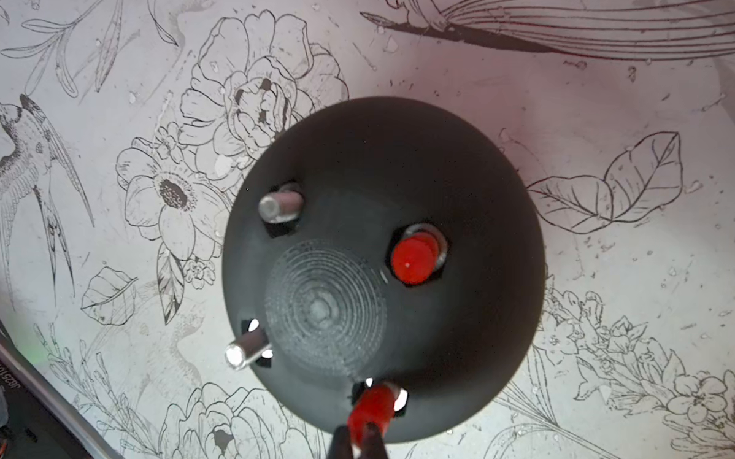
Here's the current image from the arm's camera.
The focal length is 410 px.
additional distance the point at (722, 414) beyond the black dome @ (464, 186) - 7.5 cm
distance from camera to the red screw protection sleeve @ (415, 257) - 9.5 cm
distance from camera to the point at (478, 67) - 20.2 cm
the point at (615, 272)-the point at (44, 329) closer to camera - the point at (615, 272)
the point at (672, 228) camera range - 18.8 cm
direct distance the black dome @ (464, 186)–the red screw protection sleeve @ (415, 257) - 3.1 cm
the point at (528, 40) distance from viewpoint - 19.4 cm
